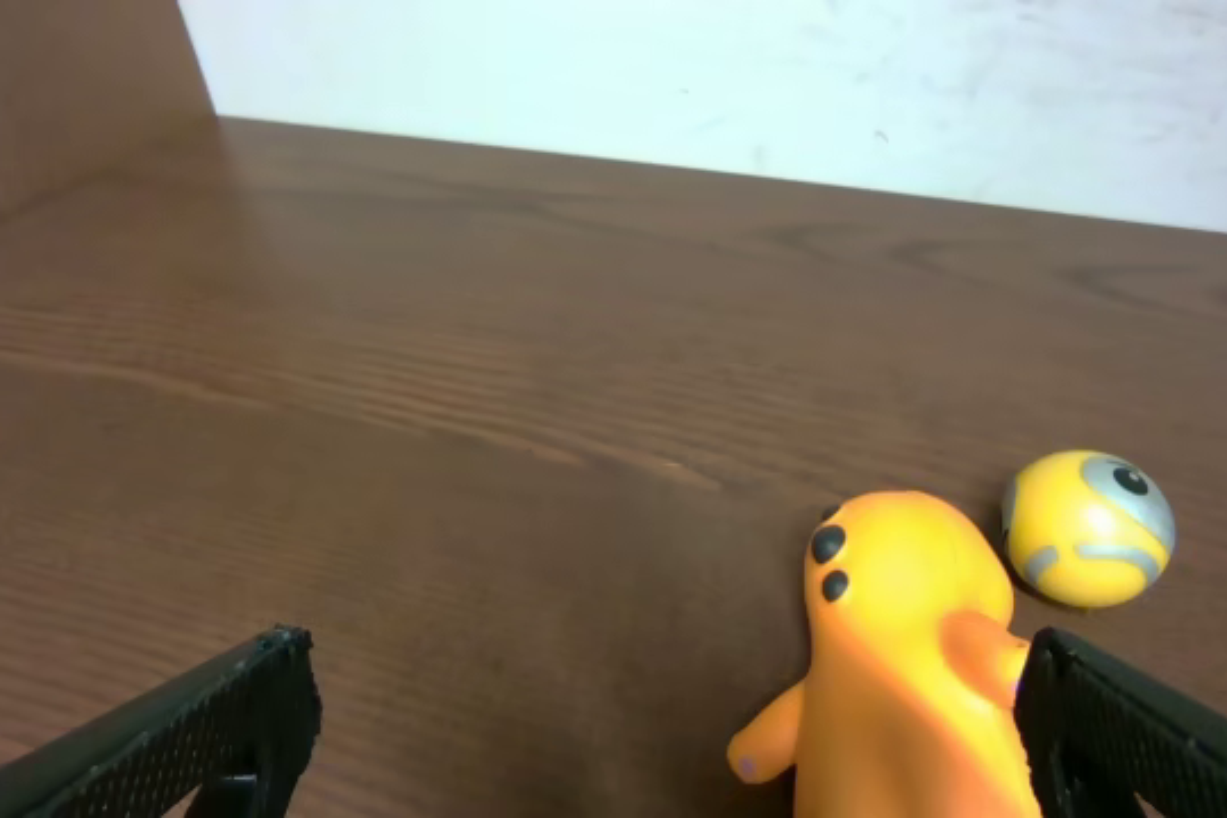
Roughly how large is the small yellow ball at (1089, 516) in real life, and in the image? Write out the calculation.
Physical size ~ 5.7 cm
Edges: (1089, 451), (1089, 607)
Size in pixels = 607 - 451 = 156 px
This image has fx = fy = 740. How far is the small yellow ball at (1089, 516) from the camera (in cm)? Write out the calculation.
Depth = focal length * physical size / size in pixels = 740 * 5.7 / 156 = 27.0 cm
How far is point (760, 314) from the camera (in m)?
0.438
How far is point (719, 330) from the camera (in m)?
0.424
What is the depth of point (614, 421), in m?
0.360
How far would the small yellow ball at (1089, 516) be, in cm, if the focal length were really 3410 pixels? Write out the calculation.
Depth = focal length * physical size / size in pixels = 3410 * 5.7 / 156 = 124.6 cm
